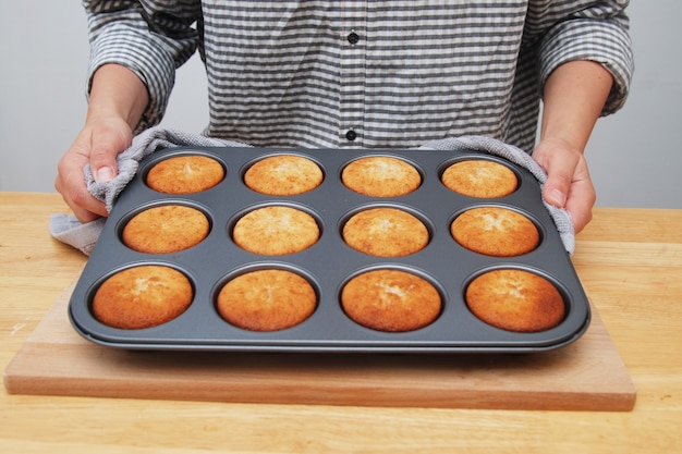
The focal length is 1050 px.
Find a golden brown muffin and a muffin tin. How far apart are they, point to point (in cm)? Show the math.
Golden brown muffin: at (142, 297), depth ≈ 70.6 cm
Muffin tin: at (330, 260), depth ≈ 74.1 cm
Gap across the image ≈ 12.9 cm
Depth gap = 74.1 − 70.6 = 3.5 cm
Distance = √(gap across the image² + depth gap²) = √(12.9² + 3.5²) = 13.4 cm
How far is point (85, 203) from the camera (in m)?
0.804
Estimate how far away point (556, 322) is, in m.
0.699
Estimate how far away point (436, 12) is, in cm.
88.6
